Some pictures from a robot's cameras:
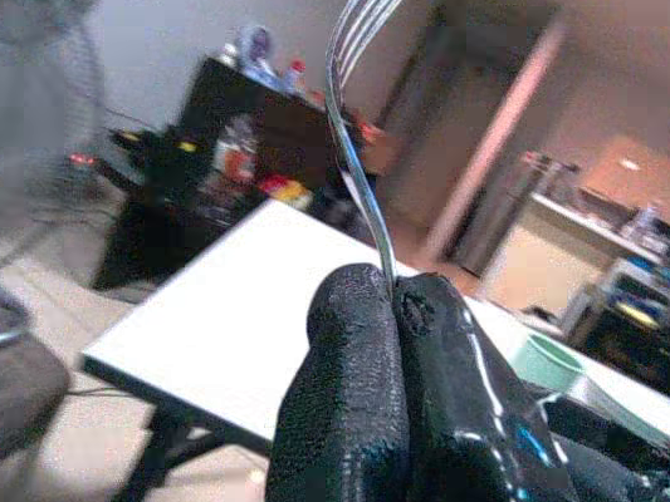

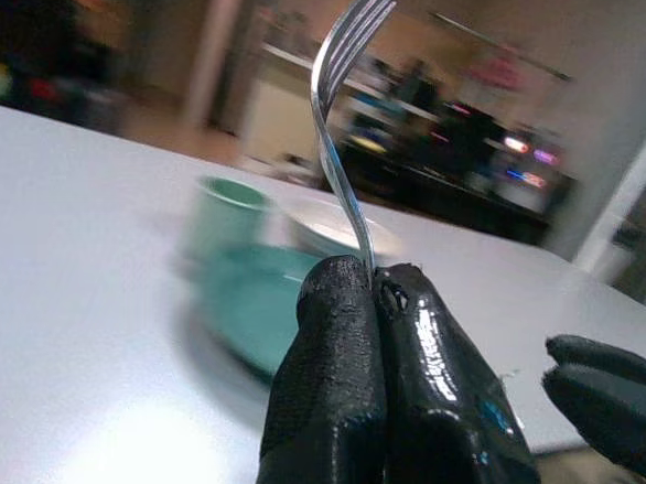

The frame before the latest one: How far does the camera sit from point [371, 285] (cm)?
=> 8.5 centimeters
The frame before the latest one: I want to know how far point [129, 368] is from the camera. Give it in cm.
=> 36.7 centimeters
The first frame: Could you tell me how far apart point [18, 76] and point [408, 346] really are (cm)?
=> 66.5 centimeters
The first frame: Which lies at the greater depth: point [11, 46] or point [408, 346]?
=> point [11, 46]
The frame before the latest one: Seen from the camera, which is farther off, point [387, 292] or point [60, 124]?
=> point [60, 124]
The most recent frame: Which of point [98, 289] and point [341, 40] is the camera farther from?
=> point [98, 289]
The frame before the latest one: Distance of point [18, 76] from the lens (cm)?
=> 58.5 centimeters
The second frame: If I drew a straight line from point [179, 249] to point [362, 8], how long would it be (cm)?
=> 39.2 centimeters
